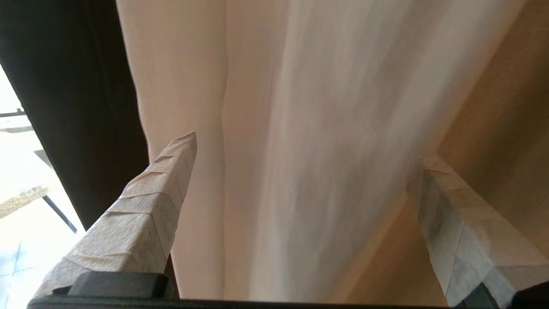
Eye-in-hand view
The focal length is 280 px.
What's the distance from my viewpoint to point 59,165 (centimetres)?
Close to 34.9 cm.
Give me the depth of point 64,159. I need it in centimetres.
The depth is 34.8 cm.
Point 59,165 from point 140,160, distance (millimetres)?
I'd say 94 mm.
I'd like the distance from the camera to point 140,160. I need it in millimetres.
That's 390 mm.
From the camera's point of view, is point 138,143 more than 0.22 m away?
Yes
